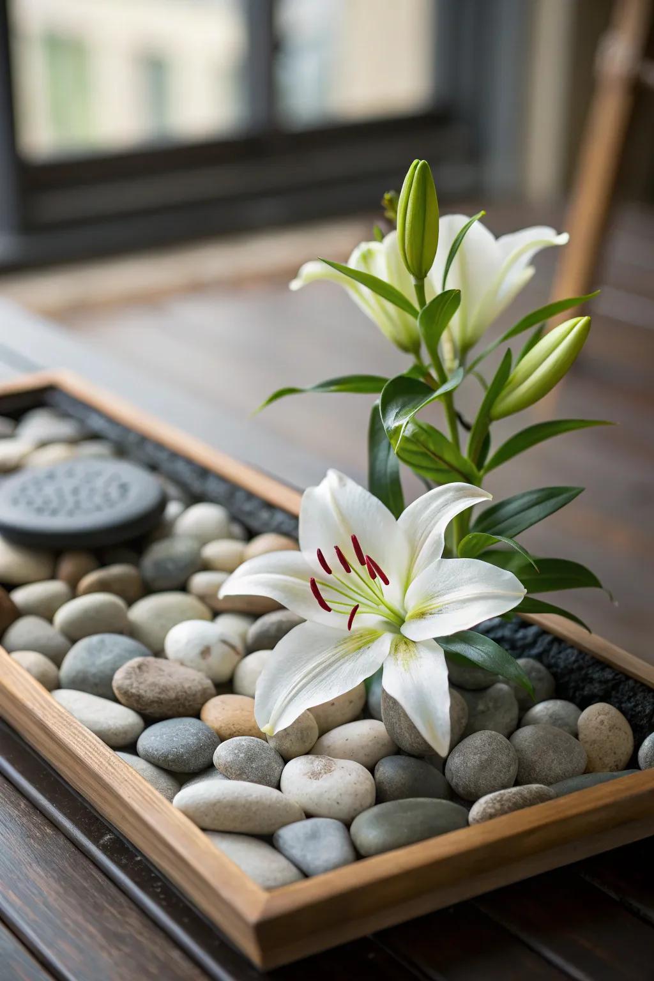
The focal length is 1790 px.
For this image, determine the depth of the gray pebble @ (404,823).
A. 0.884 m
B. 1.573 m
C. 2.799 m
A. 0.884 m
Tell me the distance from the camera to the spot at (334,815).
A. 0.910 m
B. 1.962 m
A. 0.910 m
Along the viewing direction, how far away is the pointed green leaf @ (333,386)?
A. 0.520 m
B. 1.026 m
B. 1.026 m
